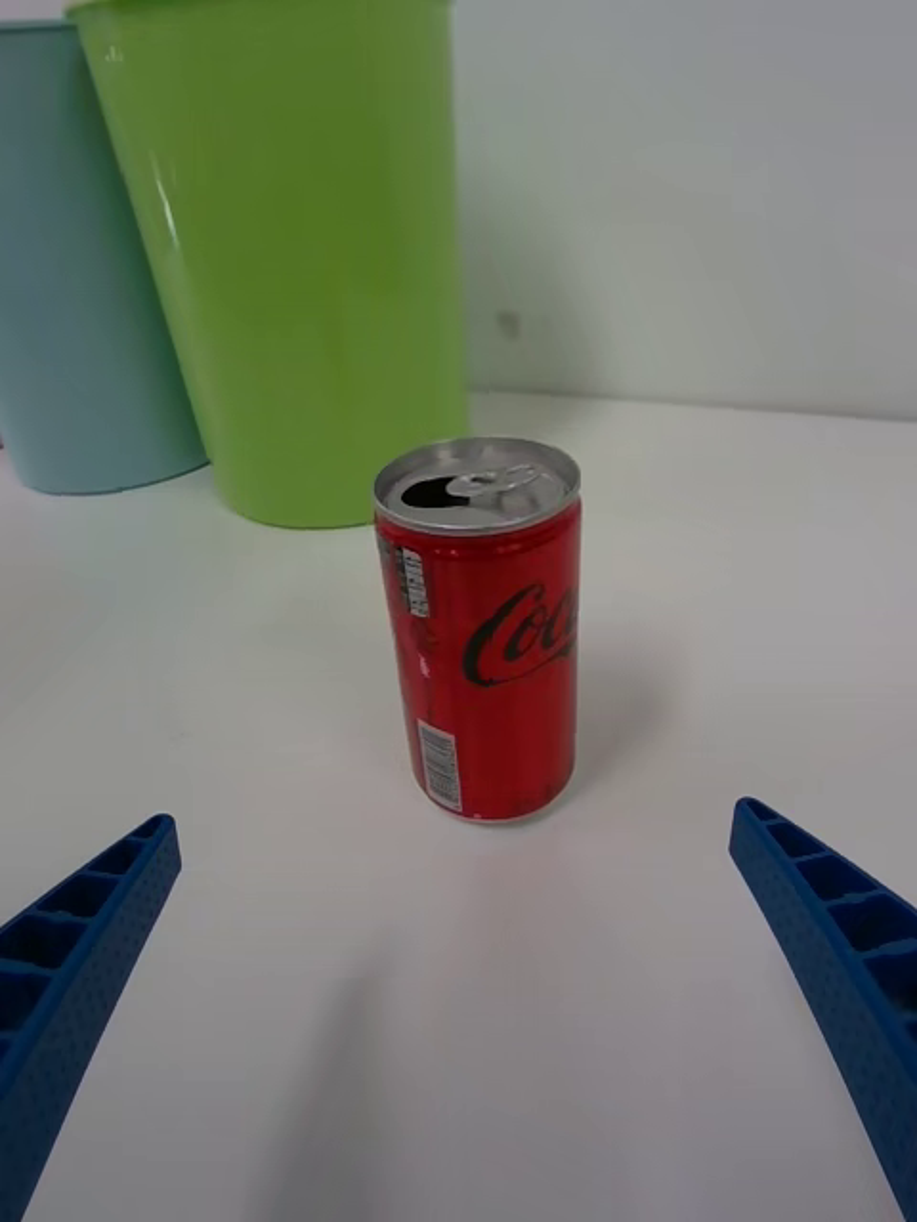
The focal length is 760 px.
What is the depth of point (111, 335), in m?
0.403
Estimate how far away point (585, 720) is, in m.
0.258
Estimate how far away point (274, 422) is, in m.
0.359
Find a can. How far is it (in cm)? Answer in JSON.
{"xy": [480, 625], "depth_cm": 17.9}
